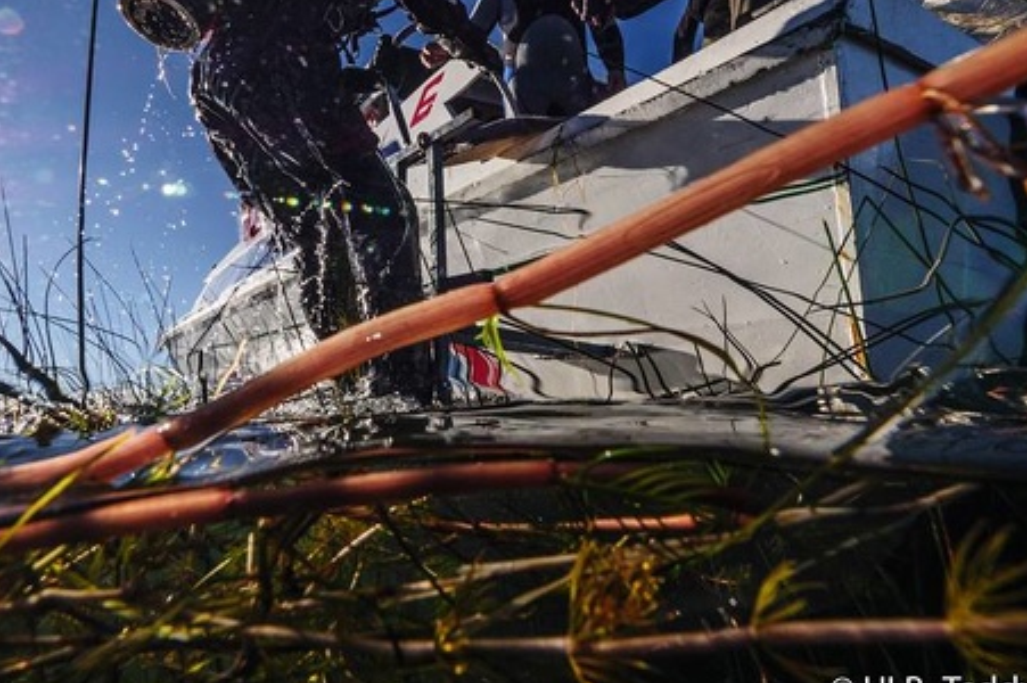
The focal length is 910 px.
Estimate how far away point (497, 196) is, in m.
4.844
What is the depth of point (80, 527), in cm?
129.0
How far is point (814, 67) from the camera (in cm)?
348.5
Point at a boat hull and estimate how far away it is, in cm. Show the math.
Position in the image: (713, 283)
Endpoints: (167, 338), (1000, 180)
Size in the image = sqrt((1000 - 167)**2 + (338 - 180)**2) = 848 px
True size ~ 340.0 cm
Distance from the camera = focal length * true size / size in the image = 910 * 340.0 / 848 = 364.9 cm
